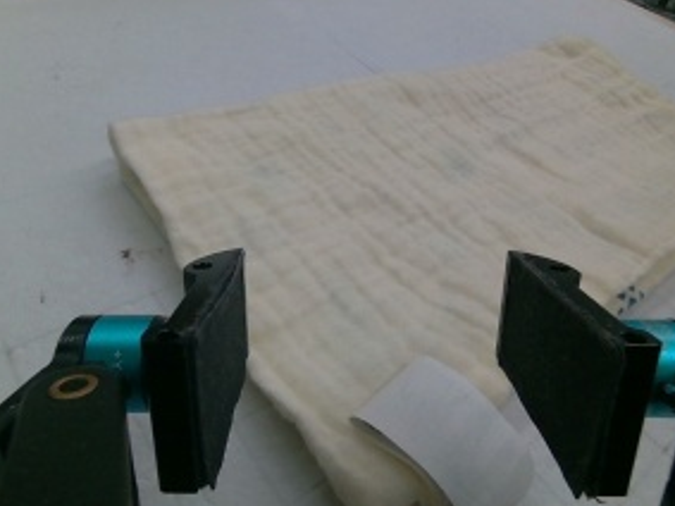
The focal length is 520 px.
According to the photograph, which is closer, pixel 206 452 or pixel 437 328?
pixel 206 452

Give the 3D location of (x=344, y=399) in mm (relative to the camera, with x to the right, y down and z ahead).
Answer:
(2, 37, 131)

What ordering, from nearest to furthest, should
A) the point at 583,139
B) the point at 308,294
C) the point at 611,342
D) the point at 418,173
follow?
the point at 611,342
the point at 308,294
the point at 418,173
the point at 583,139

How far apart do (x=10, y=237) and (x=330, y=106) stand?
0.430 feet

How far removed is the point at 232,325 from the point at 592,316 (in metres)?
0.06

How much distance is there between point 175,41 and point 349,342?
0.20 meters

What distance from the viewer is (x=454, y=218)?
0.20 m

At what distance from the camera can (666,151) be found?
0.27 meters

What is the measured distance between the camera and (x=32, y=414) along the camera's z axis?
59mm

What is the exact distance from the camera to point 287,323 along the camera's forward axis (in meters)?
0.15

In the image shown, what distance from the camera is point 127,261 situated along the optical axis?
0.16m

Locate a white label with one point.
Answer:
(444,440)

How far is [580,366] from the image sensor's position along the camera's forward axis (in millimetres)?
77

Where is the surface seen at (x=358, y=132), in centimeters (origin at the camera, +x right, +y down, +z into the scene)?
(0.9, -5.0, 21.7)

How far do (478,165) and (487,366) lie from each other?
10.9 cm

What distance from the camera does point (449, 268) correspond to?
0.18 m

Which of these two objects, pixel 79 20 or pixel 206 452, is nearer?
pixel 206 452

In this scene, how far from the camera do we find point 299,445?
13.0cm
